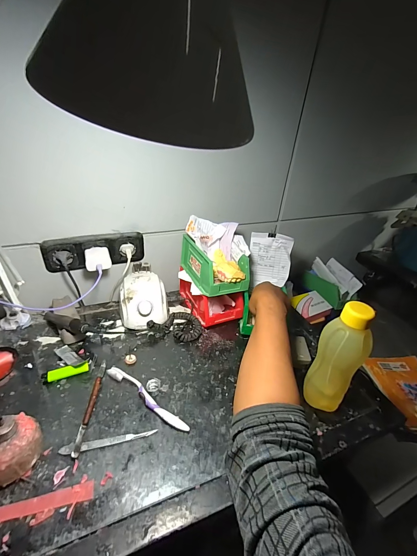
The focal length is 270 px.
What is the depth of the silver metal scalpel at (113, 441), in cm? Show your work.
Edges: (58, 451), (157, 429)
Physical span across the line of sight: about 15.4 cm
Span in the image = sqrt((157 - 58)^2 + (451 - 429)^2) = 101 px
Depth = focal length * physical span / span in the image = 270 * 15.4 / 101 = 41.2 cm
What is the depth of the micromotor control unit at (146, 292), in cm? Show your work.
Edges: (143, 263), (143, 330)
Physical span across the line of sight: about 16.3 cm
Span in the image = 330 - 263 = 67 px
Depth = focal length * physical span / span in the image = 270 * 16.3 / 67 = 65.7 cm
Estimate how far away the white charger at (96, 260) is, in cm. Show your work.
Edges: (85, 261), (111, 261)
Physical span across the line of sight: about 6.1 cm
Span in the image = 111 - 85 = 26 px
Depth = focal length * physical span / span in the image = 270 * 6.1 / 26 = 63.3 cm
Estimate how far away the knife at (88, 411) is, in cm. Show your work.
Edges: (105, 361), (73, 459)
Physical span across the line of sight: about 17.5 cm
Span in the image = sqrt((105 - 73)^2 + (459 - 361)^2) = 103 px
Depth = focal length * physical span / span in the image = 270 * 17.5 / 103 = 45.9 cm
